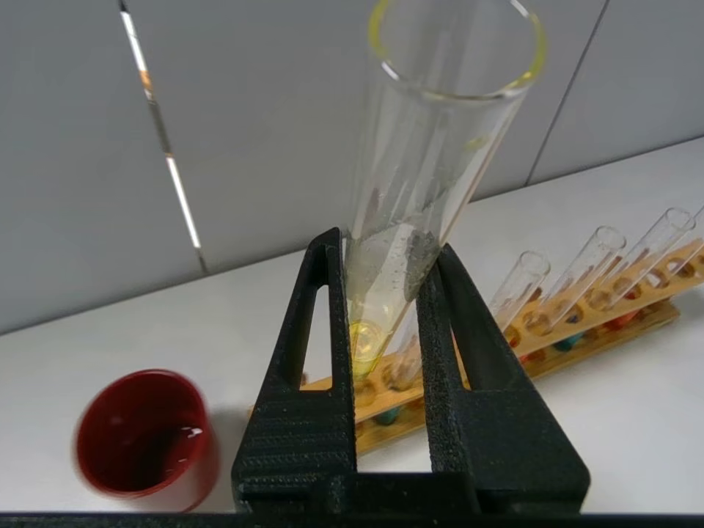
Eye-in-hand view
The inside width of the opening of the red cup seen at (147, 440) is 7.5cm.
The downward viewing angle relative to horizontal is 52 degrees.
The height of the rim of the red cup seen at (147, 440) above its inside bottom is 8.8cm.
